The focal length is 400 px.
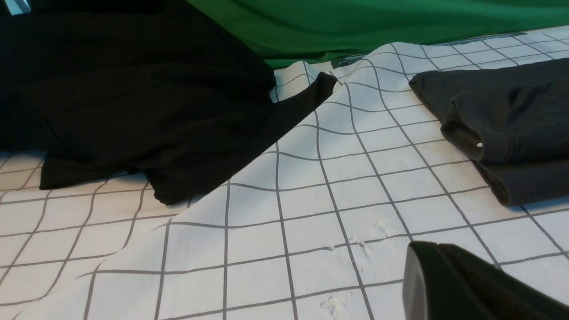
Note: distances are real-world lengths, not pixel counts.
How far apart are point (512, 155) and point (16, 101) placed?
0.435 metres

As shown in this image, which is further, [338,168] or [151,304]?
[338,168]

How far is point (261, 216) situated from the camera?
0.345 m

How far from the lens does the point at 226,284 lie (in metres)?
0.289

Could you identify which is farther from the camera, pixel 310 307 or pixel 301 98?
pixel 301 98

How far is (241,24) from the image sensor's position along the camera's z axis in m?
0.596

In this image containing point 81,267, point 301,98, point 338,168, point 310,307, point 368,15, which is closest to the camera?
point 310,307

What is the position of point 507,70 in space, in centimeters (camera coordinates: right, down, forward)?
(26.7, -11.5, 48.7)

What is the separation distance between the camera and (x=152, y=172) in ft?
1.196

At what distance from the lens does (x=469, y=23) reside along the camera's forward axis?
60.0cm

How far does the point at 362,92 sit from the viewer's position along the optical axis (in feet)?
1.583

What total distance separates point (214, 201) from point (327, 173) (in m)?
0.111

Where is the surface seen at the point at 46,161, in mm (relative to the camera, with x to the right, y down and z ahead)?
(-241, -4, 406)

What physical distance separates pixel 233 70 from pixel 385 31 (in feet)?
0.901

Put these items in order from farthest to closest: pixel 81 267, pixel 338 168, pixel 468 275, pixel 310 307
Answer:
pixel 338 168, pixel 81 267, pixel 310 307, pixel 468 275

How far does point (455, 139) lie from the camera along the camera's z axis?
1.271ft

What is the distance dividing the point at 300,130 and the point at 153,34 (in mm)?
183

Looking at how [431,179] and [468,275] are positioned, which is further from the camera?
[431,179]

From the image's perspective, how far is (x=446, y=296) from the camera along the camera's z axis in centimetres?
8.8

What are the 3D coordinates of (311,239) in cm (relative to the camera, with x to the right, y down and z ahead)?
(2.0, 5.9, 31.7)

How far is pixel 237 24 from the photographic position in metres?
0.596

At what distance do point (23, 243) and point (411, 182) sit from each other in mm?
341

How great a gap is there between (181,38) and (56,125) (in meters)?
0.153
